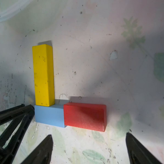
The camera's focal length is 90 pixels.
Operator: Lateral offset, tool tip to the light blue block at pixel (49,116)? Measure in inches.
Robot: 2.4 left
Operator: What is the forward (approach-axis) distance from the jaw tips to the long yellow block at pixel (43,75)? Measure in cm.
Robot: 7.1
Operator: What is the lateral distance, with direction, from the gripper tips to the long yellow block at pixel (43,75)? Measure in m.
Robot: 0.068 left
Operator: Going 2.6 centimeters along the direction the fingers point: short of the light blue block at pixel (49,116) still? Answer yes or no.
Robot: yes
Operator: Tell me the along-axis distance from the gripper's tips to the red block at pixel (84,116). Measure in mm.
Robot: 29
